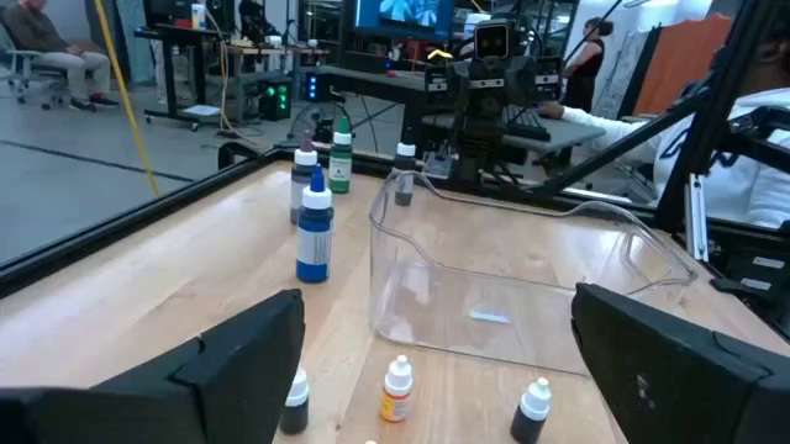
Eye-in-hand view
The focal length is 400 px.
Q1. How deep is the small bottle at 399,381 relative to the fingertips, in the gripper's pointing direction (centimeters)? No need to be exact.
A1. 11

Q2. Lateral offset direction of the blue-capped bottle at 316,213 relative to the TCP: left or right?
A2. left

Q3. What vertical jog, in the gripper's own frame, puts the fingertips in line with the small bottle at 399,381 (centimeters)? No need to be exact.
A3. 13 down

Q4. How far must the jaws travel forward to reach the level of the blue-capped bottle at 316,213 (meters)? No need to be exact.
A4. 0.25

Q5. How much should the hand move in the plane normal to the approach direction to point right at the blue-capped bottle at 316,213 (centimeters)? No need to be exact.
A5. 9 left, 6 down

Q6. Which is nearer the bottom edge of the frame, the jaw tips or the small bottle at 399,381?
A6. the small bottle at 399,381

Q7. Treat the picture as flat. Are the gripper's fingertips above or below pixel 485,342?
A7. above

